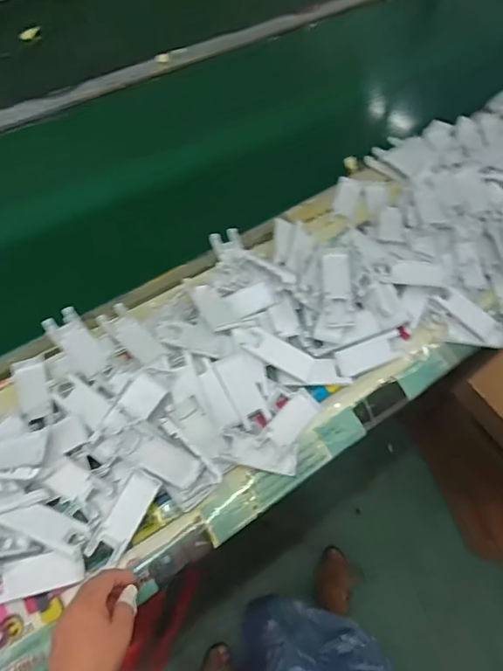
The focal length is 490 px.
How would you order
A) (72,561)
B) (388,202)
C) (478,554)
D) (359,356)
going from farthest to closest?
(478,554)
(388,202)
(359,356)
(72,561)

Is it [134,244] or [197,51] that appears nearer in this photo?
[197,51]

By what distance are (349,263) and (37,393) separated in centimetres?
45.7

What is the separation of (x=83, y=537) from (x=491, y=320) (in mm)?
618

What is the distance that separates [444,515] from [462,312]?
0.778 metres

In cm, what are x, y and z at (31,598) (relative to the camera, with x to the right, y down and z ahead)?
(-23.5, 28.1, 52.9)

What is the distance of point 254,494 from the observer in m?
0.604

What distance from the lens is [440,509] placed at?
4.245 ft

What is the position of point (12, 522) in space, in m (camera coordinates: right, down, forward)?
(-0.256, 0.201, 0.531)

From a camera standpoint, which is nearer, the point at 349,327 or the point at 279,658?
the point at 279,658

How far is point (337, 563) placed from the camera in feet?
3.962

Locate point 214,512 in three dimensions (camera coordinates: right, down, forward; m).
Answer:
(-0.044, 0.212, 0.593)

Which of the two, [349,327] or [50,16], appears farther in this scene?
[50,16]

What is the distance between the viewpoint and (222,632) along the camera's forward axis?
45.75 inches

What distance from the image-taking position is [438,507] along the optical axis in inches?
50.96

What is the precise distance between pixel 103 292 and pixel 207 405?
0.819 metres

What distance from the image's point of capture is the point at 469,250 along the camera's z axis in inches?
30.81

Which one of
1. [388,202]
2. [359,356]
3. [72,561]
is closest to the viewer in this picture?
[72,561]

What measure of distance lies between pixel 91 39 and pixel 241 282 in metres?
0.767

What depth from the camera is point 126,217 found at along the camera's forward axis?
1269 millimetres

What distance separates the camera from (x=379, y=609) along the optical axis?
3.945 feet

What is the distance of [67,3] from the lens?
1018 millimetres

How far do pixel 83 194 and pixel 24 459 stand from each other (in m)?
0.821
